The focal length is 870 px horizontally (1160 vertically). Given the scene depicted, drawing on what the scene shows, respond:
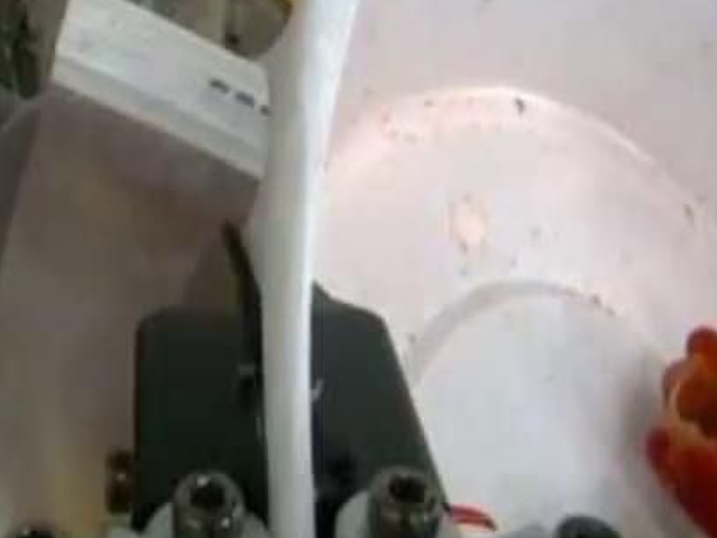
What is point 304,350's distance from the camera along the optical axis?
0.110 metres

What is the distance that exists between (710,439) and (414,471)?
0.115 meters

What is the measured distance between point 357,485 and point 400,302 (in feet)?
0.301

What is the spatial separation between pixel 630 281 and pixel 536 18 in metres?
0.053

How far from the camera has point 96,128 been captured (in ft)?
1.136

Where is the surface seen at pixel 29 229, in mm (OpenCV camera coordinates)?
(-146, -13, 363)

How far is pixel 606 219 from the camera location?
23.1 centimetres

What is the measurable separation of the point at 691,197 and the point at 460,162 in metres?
0.067

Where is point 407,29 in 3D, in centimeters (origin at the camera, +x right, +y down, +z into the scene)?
(1.0, -4.0, 19.9)

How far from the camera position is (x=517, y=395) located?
204mm

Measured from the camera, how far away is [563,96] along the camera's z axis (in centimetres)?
23.3

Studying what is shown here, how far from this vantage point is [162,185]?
1.186 ft

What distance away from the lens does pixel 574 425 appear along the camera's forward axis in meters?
0.207

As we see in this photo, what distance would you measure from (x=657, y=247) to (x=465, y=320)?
0.059m

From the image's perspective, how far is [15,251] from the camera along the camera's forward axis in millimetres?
366

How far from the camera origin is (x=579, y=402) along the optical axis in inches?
8.25

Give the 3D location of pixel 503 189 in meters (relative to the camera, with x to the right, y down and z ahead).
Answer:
(0.033, -0.014, 0.220)

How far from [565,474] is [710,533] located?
0.030m
